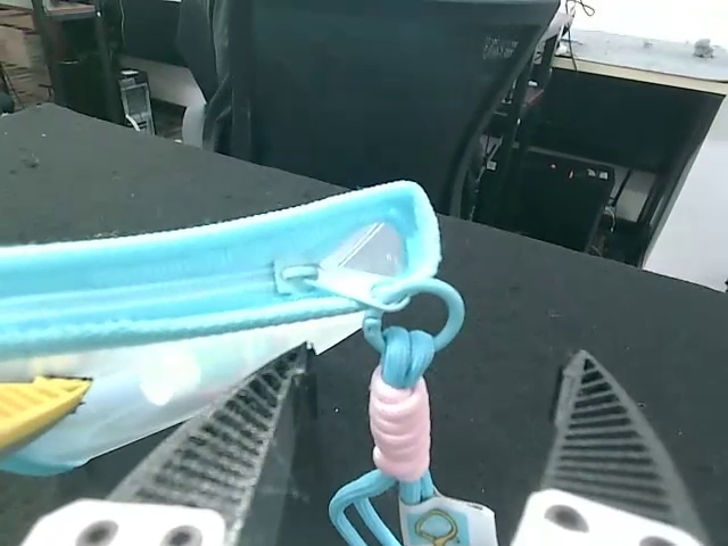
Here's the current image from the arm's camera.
Point 644,179: more than 200 centimetres from the lens or not? Write 1 for yes and 0 for no.

0

What depth does the camera see point 461,423 at?

about 27.7 centimetres

Find the distance between point 148,514 and the camera.

about 7.4 centimetres

the depth at point 257,503?

about 8.5 centimetres

Check which of point 577,512 and point 526,180 is farther from the camera.

point 526,180

